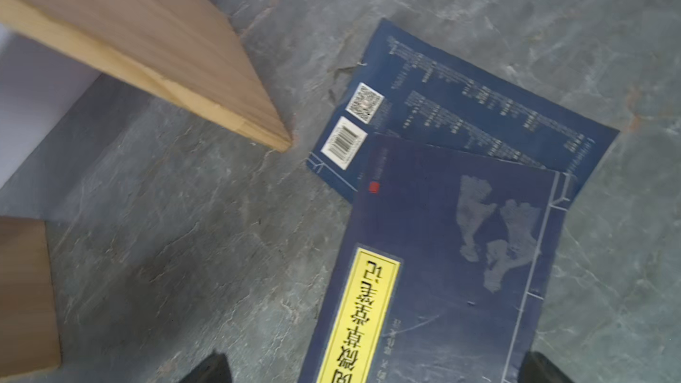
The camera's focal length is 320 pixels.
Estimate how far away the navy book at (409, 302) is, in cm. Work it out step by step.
True size ≈ 12.7 cm
Edge pixels: (329, 280), (533, 336)
Size in the image = √((533 − 329)² + (336 − 280)²) = 212 px
Depth = focal length × true size / size in the image = 320 × 12.7 / 212 = 19.2 cm
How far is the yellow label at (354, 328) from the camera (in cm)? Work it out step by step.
True size ≈ 3.1 cm
Edge pixels: (334, 322), (379, 336)
Size in the image = √((379 − 334)² + (336 − 322)²) = 47 px
Depth = focal length × true size / size in the image = 320 × 3.1 / 47 = 21.1 cm
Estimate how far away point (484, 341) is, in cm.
19.2
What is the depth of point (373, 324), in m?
0.210
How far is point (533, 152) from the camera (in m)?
0.202
